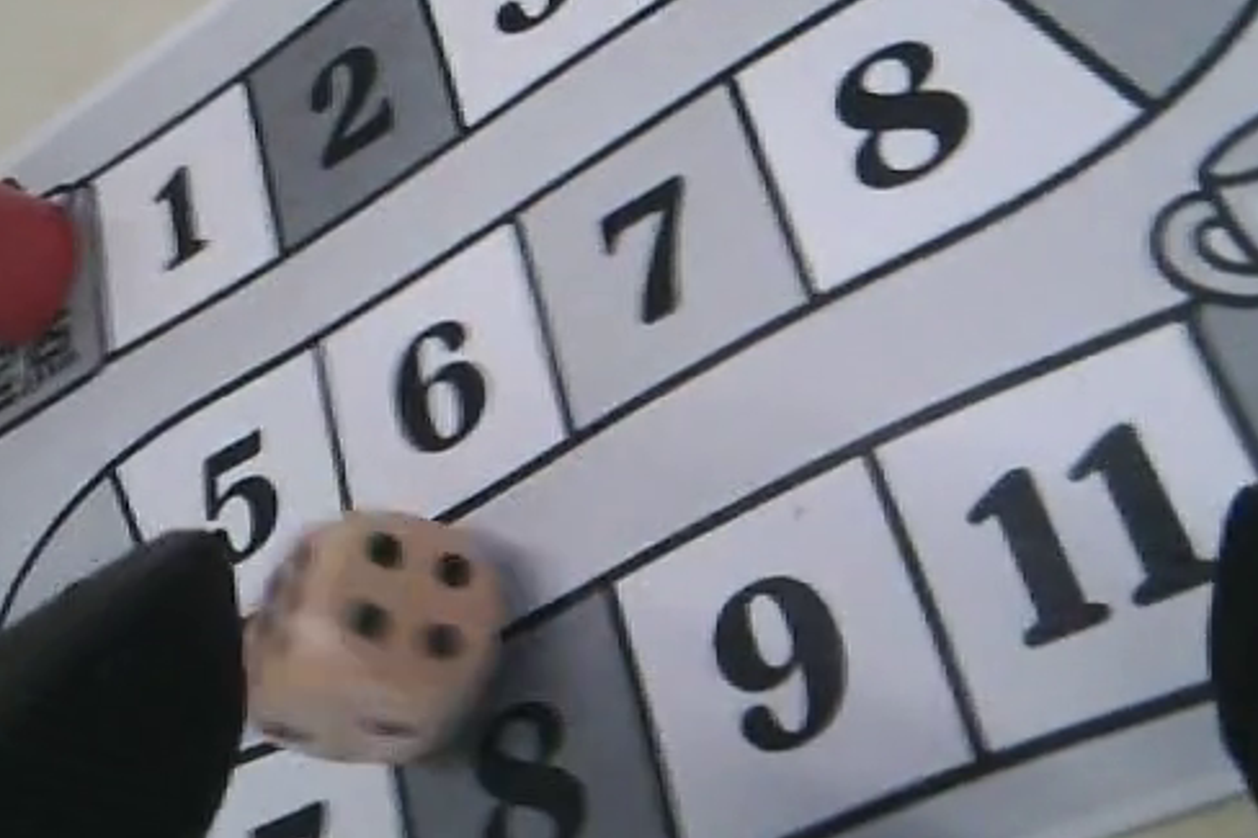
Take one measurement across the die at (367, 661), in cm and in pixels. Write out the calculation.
True span ≈ 3.6 cm
Edge pixels: (351, 760), (392, 513)
Span in pixels = √((392 - 351)² + (760 - 513)²) = 250 px
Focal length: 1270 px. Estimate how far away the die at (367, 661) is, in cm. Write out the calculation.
Depth = focal length × true span / span in pixels = 1270 × 3.6 / 250 = 18.3 cm
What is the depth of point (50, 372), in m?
0.277
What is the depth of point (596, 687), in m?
0.196
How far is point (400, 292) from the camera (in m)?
0.236
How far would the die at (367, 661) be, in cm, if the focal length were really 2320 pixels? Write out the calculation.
Depth = focal length × true span / span in pixels = 2320 × 3.6 / 250 = 33.4 cm
